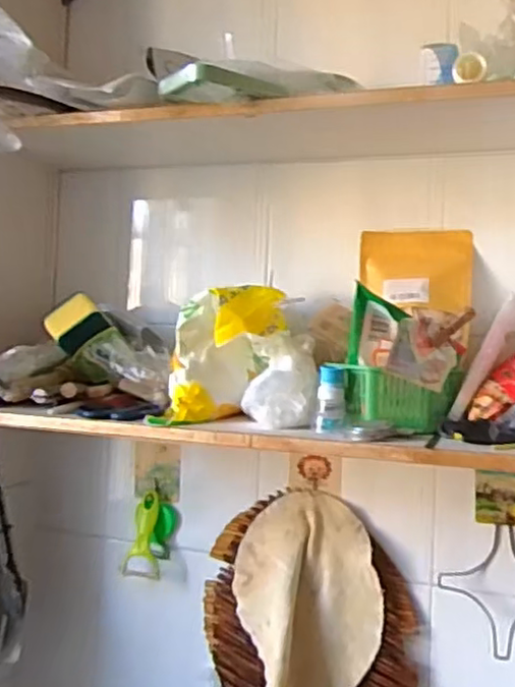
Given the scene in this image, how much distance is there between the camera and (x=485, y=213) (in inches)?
32.64

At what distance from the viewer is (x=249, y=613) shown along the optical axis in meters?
0.882

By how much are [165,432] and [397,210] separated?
0.416m

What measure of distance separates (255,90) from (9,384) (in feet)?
1.420

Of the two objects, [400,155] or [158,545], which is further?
[158,545]

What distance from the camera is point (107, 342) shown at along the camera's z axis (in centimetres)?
84.6

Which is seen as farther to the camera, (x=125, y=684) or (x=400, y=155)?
(x=125, y=684)

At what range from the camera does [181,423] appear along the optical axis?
74.9 centimetres

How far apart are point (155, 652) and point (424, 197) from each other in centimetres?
72.3

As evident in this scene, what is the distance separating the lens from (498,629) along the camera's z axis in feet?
2.619

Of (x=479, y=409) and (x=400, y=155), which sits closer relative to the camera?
(x=479, y=409)

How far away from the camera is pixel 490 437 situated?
2.178 feet

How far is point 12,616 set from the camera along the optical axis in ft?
2.990

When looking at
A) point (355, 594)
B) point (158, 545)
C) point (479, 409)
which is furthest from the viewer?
point (158, 545)

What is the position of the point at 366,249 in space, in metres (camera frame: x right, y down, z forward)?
(0.143, -0.122, 0.848)

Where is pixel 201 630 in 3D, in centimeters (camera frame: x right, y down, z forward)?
(-7.1, 38.4, 94.0)

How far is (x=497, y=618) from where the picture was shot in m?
0.810

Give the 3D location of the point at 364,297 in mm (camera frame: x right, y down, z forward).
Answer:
(119, -51, 717)

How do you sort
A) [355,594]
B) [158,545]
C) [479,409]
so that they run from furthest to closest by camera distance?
[158,545] → [355,594] → [479,409]

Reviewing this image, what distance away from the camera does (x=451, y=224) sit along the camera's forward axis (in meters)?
0.840

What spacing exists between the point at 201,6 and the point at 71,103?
279 millimetres

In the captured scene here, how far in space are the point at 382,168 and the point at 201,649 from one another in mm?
691

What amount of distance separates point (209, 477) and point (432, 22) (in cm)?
67.5
